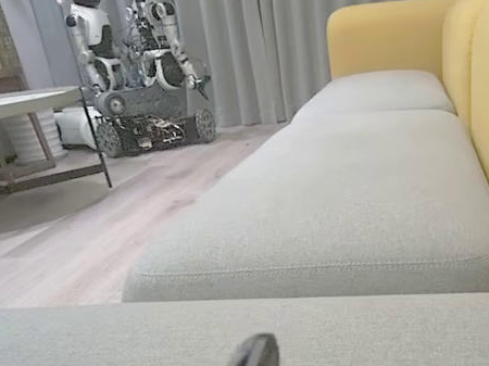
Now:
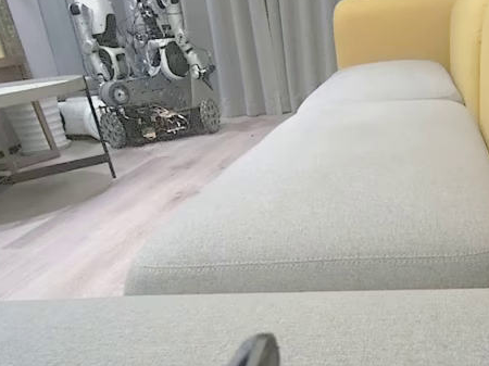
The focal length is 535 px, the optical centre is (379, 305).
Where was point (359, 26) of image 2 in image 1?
[352, 37]
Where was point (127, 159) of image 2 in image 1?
[123, 168]
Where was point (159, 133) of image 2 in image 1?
[155, 142]
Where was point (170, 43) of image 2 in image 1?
[165, 54]
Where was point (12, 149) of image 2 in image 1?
[8, 159]
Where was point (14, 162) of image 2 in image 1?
[11, 172]
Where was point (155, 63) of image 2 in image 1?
[151, 74]
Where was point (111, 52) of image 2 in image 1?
[107, 63]
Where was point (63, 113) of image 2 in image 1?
[59, 123]
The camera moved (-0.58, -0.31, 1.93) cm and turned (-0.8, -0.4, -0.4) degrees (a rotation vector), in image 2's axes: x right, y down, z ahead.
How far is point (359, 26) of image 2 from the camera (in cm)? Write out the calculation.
Match in image 1: (352, 37)
Lens distortion: small
Without the rotation = (352, 37) rotated by (0.8, 0.4, 0.4) degrees = (357, 28)
Disparity in x = 357 - 359 = -2 px, too small to triangulate
Depth by eye ~ 272.5 cm
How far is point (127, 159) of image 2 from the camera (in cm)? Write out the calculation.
Match in image 1: (123, 168)
Lens distortion: small
Without the rotation = (123, 168) rotated by (0.8, 0.4, 0.4) degrees = (128, 159)
Disparity in x = 128 - 127 = 1 px, too small to triangulate
Depth by eye ~ 281.1 cm
